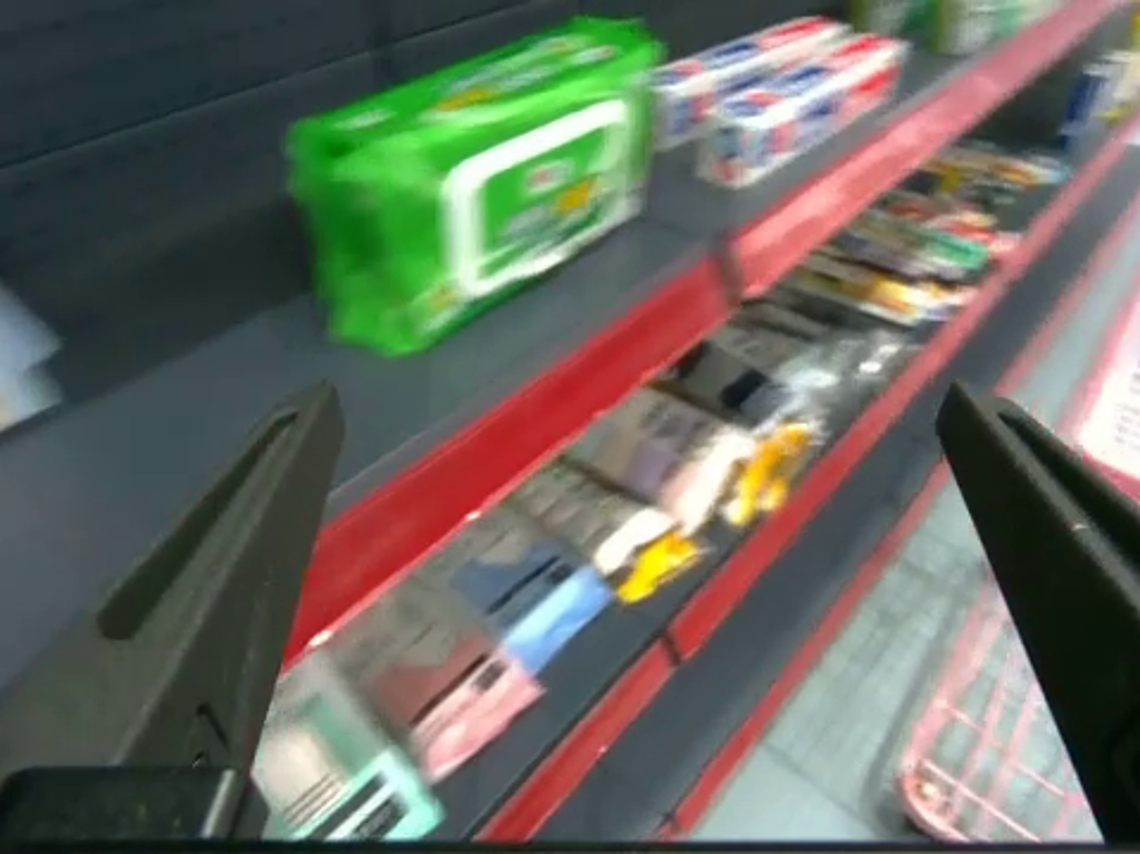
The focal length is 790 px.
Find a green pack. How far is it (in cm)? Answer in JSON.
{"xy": [474, 172], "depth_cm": 34.4}
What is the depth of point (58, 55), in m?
0.462
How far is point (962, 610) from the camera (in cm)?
133.6
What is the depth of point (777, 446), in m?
0.839
